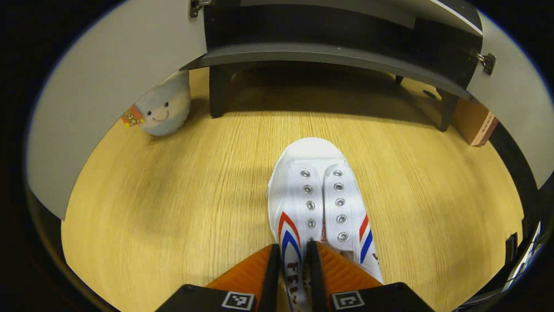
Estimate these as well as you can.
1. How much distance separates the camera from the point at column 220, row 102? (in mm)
around 295 millimetres
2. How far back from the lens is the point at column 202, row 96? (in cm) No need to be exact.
around 37 centimetres
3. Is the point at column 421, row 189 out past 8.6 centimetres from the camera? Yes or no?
yes
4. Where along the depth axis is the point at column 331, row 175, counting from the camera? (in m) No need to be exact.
around 0.17 metres
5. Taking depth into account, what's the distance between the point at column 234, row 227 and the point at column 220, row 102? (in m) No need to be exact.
around 0.23 metres
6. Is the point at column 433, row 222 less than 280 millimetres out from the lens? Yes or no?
yes
